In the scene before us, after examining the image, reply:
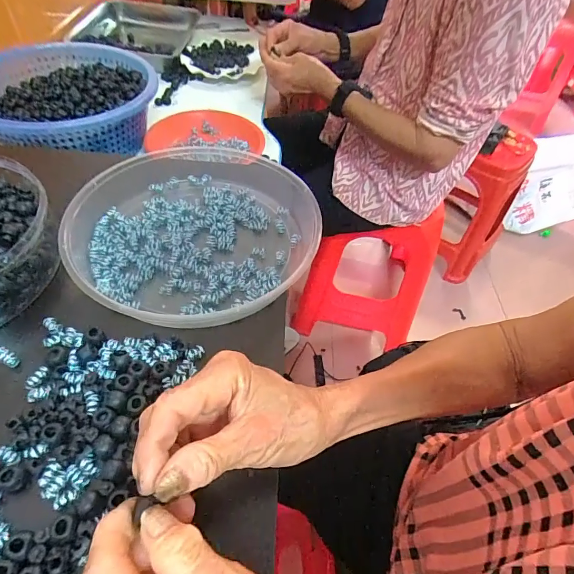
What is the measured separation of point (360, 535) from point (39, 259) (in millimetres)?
441

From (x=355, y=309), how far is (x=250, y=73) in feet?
2.159

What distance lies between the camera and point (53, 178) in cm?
49.7

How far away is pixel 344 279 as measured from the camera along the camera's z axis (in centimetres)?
138.3

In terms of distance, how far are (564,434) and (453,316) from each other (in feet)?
4.409

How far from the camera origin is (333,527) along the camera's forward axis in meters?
0.453

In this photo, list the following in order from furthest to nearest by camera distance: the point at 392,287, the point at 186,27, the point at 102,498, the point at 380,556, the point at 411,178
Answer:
the point at 392,287 → the point at 186,27 → the point at 411,178 → the point at 380,556 → the point at 102,498

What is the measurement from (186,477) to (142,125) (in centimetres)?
60.5

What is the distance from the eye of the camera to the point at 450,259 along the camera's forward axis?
1363mm

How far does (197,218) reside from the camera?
403 millimetres

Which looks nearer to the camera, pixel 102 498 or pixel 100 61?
pixel 102 498

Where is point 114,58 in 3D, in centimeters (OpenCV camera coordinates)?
(-30.7, -40.8, 69.0)

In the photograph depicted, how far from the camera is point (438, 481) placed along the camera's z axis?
1.077 feet

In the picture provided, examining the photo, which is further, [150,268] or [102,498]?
[150,268]

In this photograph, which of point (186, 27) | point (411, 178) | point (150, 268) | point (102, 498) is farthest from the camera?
point (186, 27)

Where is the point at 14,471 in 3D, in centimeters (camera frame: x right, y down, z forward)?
(-17.1, 11.6, 24.4)

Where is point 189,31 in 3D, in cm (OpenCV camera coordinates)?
(-26.5, -69.7, 105.6)

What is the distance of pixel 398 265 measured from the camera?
1.441 m

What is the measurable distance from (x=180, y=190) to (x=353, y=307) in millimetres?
756

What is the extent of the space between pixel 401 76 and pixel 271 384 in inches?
25.17

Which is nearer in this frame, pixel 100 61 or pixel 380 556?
pixel 380 556

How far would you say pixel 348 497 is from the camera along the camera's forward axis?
47.0cm

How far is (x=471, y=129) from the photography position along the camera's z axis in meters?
0.611
